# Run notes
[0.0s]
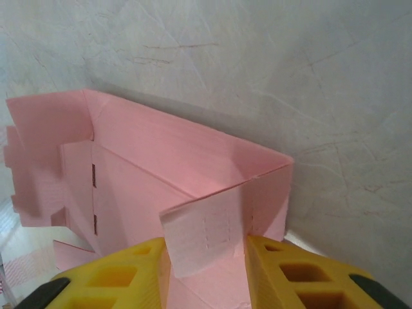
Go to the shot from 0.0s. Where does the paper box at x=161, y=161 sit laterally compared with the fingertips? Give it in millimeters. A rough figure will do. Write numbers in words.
Left by twenty-five millimetres.
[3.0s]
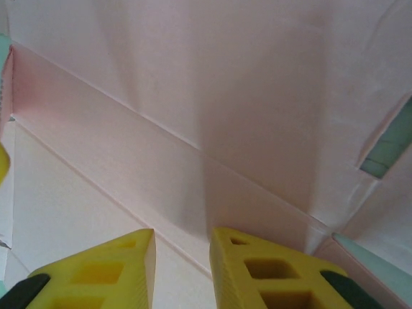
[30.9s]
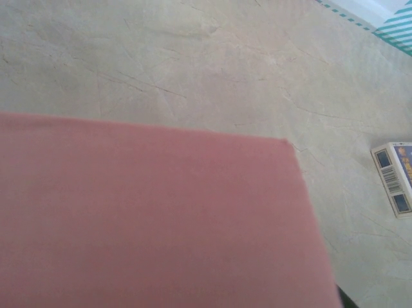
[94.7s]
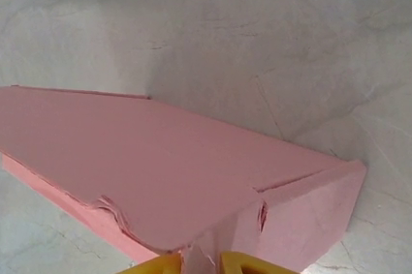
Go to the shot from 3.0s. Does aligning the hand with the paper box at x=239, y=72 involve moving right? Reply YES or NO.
YES.
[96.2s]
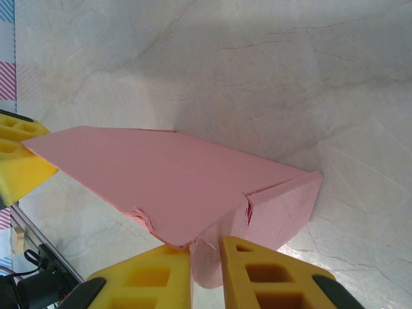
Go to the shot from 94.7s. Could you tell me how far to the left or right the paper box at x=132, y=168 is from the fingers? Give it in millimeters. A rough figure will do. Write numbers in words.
Left by twenty-two millimetres.
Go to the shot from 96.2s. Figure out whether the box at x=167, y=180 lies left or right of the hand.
Left.
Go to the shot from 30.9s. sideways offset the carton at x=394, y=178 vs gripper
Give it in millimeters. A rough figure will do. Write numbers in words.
Right by one hundred fifty-two millimetres.
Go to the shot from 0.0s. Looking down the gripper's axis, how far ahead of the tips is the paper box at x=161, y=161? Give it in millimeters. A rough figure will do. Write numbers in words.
Fifty-five millimetres.
